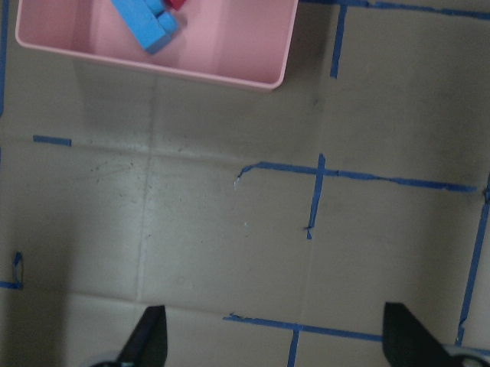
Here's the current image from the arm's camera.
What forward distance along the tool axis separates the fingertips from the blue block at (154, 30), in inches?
13.2
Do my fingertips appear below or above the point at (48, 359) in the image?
above
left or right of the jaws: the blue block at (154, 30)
left
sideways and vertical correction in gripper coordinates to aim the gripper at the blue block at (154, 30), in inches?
left by 5.3, up by 8.8
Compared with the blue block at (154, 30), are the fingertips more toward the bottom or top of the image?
bottom
